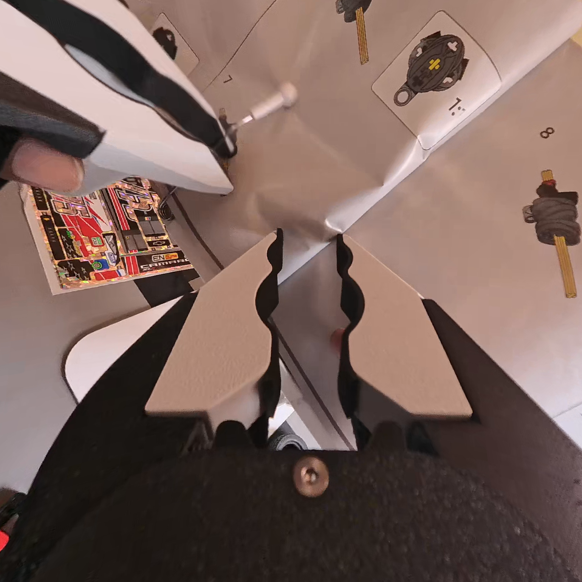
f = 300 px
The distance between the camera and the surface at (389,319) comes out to 8.5 centimeters.
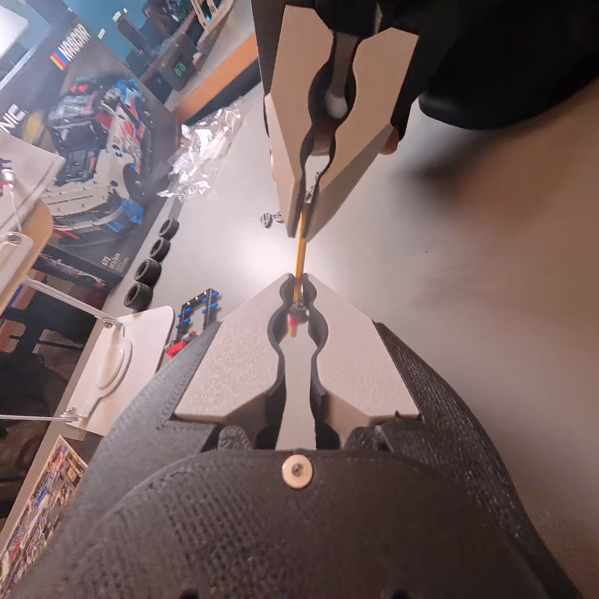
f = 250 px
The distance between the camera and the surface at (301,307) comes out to 14.2 centimeters.
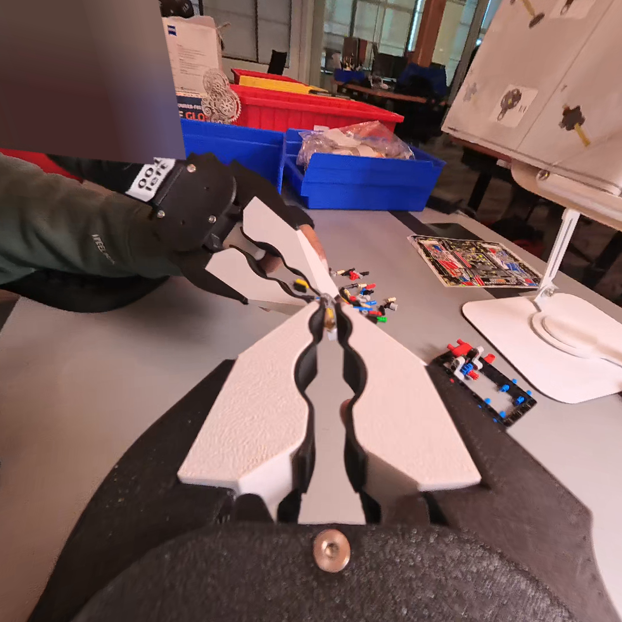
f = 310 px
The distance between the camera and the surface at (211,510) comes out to 5.8 centimeters.
